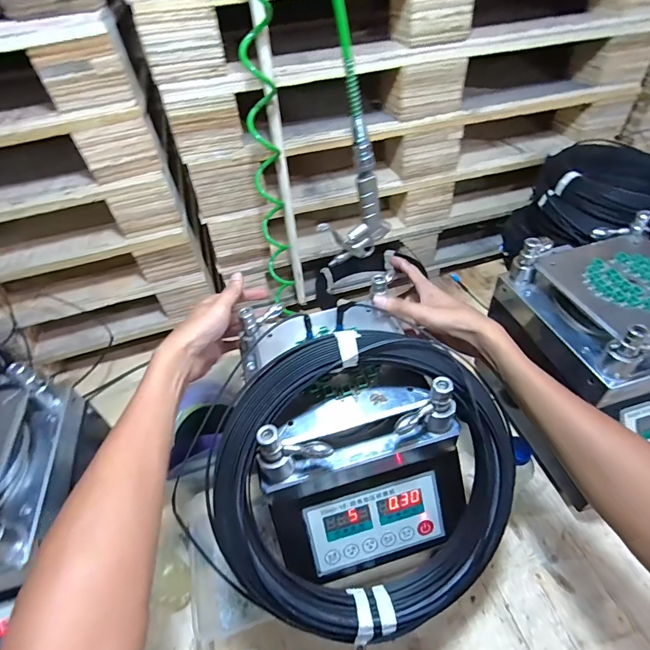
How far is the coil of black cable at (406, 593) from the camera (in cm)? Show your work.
Edge pixels: (366, 330), (368, 643)
Actual span ≈ 32.8 cm
Span in the image = √((368 − 366)² + (643 − 330)²) = 313 px
Focal length ≈ 390 px
Distance = focal length × actual span / span in the image = 390 × 32.8 / 313 = 40.9 cm
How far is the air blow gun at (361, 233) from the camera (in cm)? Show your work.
Edge pixels: (356, 181), (375, 246)
Actual span ≈ 8.8 cm
Span in the image = √((375 − 356)² + (246 − 181)²) = 68 px
Distance = focal length × actual span / span in the image = 390 × 8.8 / 68 = 50.5 cm
